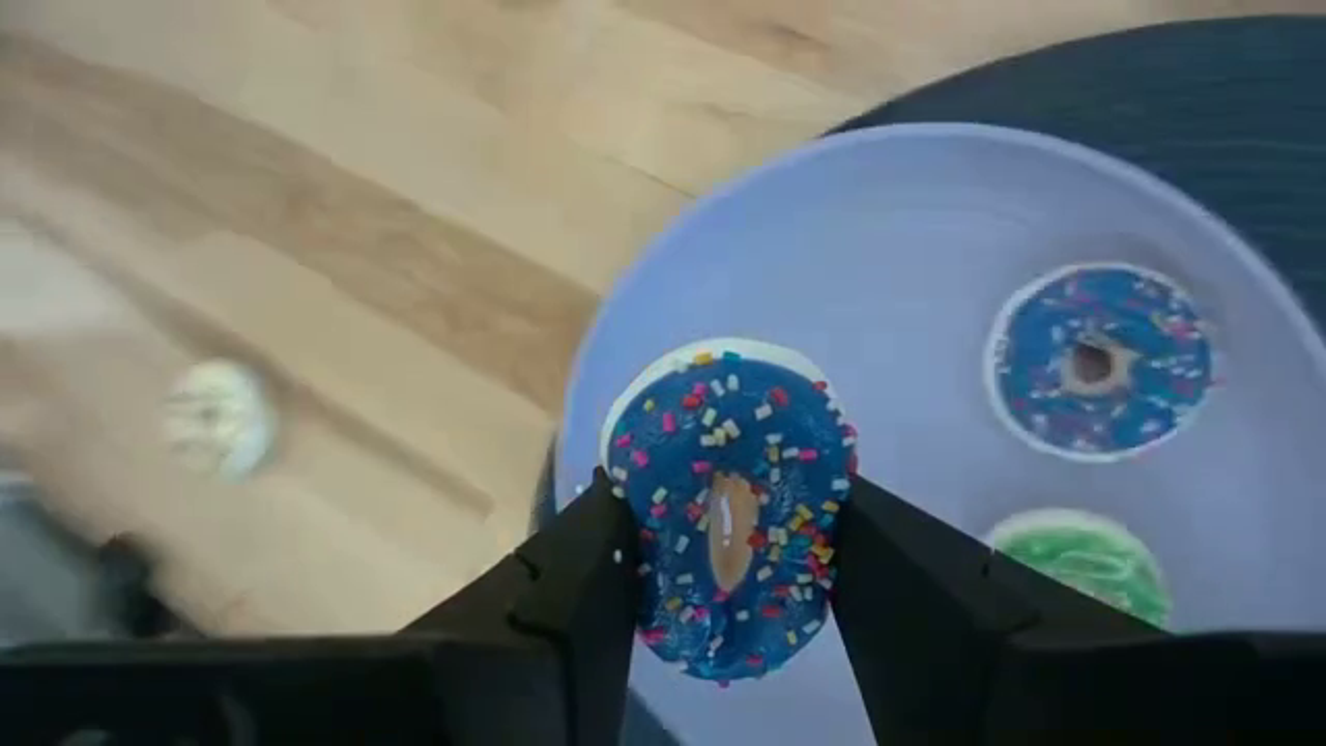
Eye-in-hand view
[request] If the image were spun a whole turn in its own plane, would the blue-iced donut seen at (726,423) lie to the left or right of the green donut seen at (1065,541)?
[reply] left
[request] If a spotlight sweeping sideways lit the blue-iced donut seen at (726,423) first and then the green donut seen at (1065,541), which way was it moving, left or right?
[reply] right
